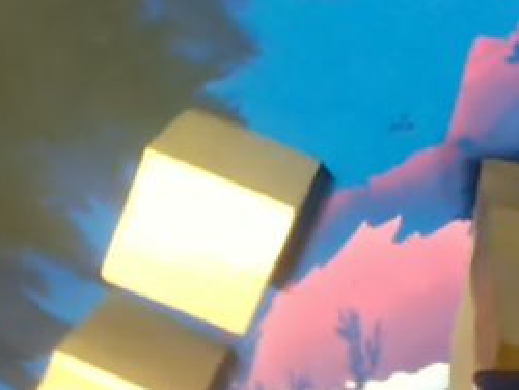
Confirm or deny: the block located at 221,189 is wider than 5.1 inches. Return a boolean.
False

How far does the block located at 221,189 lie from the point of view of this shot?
It's roughly 345 millimeters from the lens.

